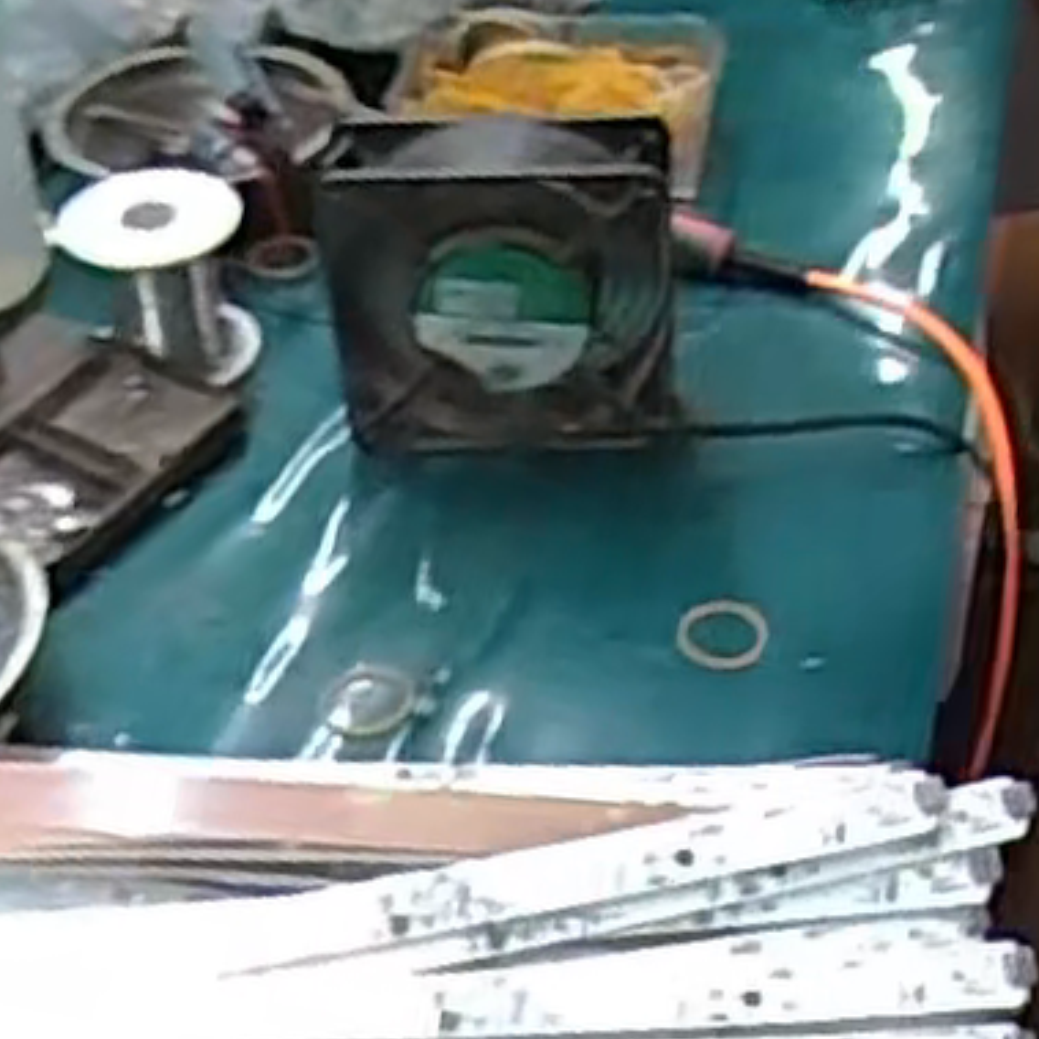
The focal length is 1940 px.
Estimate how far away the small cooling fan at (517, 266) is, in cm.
68.3
